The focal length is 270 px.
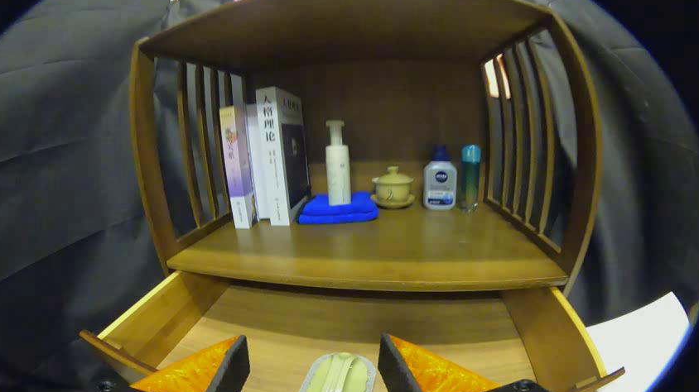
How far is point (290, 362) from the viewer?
10.18 inches

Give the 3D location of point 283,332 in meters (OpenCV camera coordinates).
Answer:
(-0.087, 0.211, 0.317)

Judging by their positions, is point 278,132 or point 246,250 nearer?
point 246,250

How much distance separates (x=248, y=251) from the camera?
340 mm

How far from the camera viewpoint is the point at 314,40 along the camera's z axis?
0.389 metres

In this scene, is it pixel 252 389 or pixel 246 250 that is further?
pixel 246 250

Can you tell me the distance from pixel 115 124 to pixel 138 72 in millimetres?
621

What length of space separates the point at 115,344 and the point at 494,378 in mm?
442

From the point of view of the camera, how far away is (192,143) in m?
0.402

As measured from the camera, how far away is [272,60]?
0.472m

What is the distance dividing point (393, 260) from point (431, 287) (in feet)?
0.209

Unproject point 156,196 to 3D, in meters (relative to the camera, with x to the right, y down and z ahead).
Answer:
(-0.257, -0.009, 0.300)

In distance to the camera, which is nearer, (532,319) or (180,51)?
(532,319)

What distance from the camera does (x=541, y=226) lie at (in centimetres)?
31.9

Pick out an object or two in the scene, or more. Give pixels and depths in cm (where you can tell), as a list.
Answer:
- lidded tea cup [392,187]: 49.0 cm
- wooden drawer [156,322]: 24.0 cm
- teal bottle [470,175]: 47.5 cm
- clear wrapper [336,385]
- folded blue cloth [338,210]: 44.7 cm
- white pump bottle [337,165]: 48.9 cm

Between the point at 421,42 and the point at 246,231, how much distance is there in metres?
0.496

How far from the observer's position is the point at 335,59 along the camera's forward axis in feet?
1.688

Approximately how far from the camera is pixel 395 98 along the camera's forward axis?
0.543m
